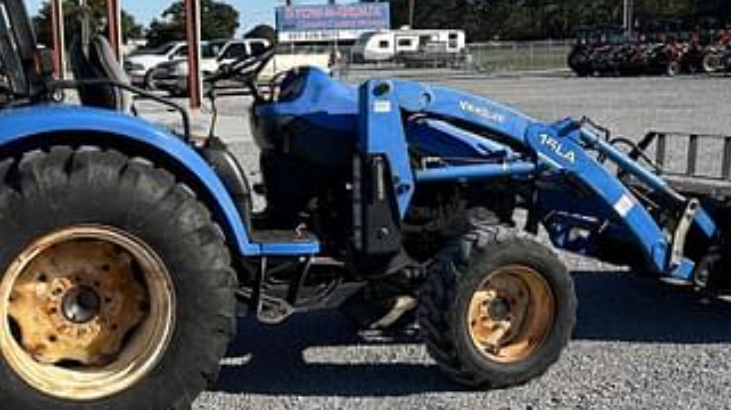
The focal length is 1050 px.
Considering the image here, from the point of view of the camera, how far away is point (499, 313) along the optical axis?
4720 millimetres

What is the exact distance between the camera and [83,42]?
478cm

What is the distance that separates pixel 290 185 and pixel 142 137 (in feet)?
3.69

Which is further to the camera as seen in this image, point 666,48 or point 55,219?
point 666,48

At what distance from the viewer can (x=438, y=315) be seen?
4456mm

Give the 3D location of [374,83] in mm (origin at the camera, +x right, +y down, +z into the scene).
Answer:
(38, -533, 4627)

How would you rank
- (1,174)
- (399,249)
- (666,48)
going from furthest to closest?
(666,48)
(399,249)
(1,174)

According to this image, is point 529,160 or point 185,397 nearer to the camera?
point 185,397

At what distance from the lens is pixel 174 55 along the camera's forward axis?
33.9 metres

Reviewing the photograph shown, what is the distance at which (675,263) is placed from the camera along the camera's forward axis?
5.39 meters

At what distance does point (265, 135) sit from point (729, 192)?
8.56 feet

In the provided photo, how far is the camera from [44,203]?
12.1 feet

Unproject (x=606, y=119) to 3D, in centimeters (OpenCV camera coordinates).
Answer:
(473, -167, 2090)

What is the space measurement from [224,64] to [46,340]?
5.42ft

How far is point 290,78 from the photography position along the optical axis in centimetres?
497

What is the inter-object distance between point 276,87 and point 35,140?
144 cm

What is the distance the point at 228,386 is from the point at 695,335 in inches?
99.7

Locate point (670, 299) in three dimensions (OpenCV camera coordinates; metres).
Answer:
(1.83, 0.57, 6.37)

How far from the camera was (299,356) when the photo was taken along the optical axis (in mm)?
5238

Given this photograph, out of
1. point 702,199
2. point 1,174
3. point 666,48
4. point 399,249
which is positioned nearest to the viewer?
point 1,174

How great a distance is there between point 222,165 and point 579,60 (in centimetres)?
4135

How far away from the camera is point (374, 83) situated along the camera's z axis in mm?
4627

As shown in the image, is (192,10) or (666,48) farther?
(666,48)
